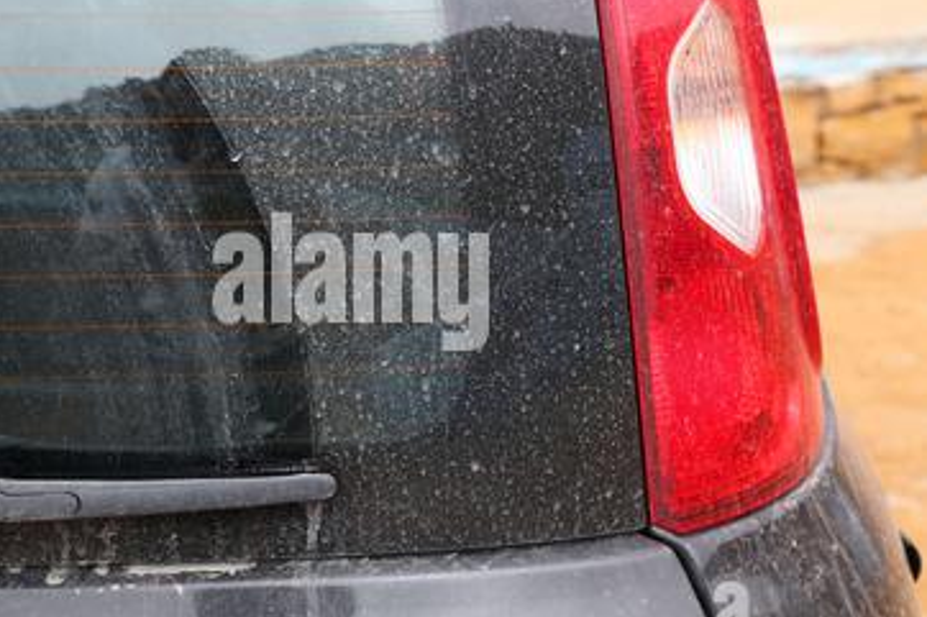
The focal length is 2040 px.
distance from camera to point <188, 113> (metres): 1.196
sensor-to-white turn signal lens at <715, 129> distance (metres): 1.254
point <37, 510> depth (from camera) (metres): 1.191
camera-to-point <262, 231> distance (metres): 1.195
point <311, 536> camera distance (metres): 1.207
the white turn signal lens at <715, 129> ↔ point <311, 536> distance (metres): 0.352
